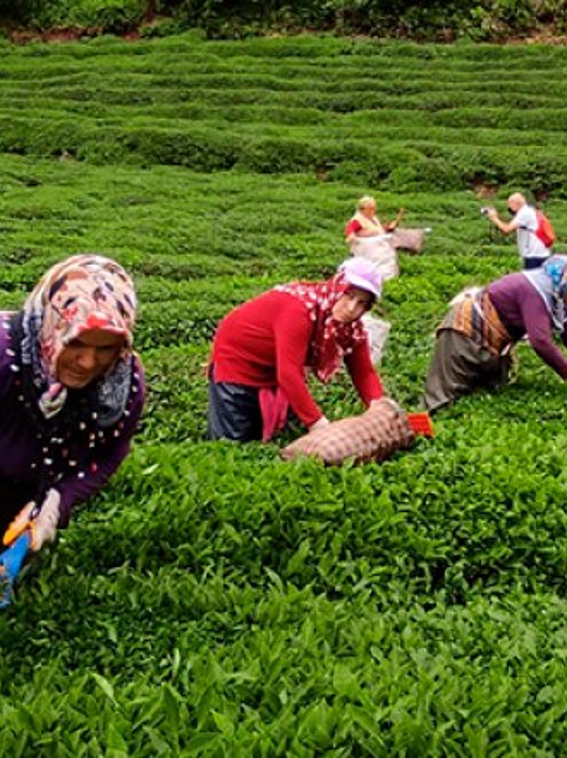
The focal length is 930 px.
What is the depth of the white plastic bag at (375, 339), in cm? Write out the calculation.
Edges: (367, 313), (380, 364)
Actual span: about 39.4 cm
Span in the image = sqrt((380 - 367)^2 + (364 - 313)^2) = 53 px
Distance from the camera = focal length * actual span / span in the image = 930 * 39.4 / 53 = 691.4 cm
